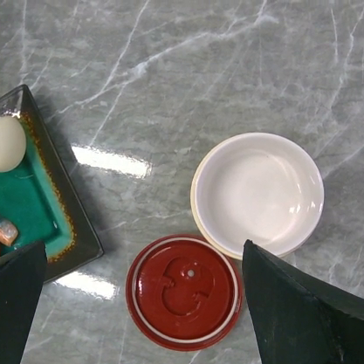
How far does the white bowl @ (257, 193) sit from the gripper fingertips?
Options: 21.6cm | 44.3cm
21.6cm
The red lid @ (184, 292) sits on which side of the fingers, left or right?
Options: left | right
right
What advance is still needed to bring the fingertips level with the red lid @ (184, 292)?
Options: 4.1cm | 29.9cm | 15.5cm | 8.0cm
8.0cm
